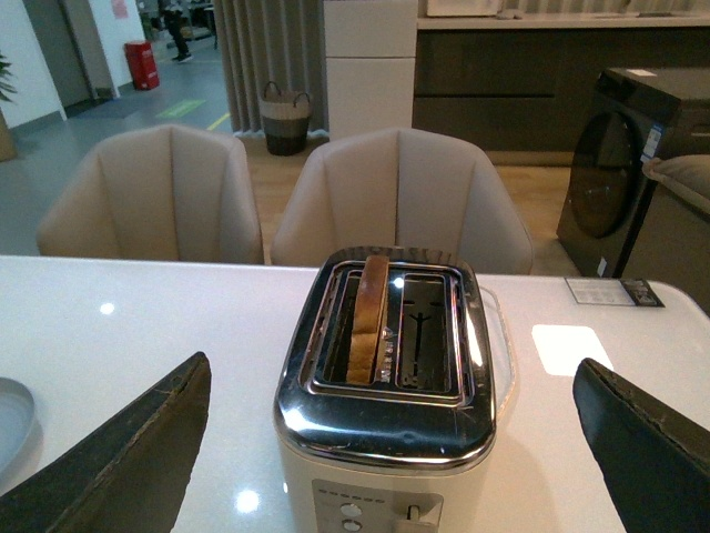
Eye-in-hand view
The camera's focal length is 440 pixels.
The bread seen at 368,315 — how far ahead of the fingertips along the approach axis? 8 in
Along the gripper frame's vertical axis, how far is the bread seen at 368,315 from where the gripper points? down by 5 in
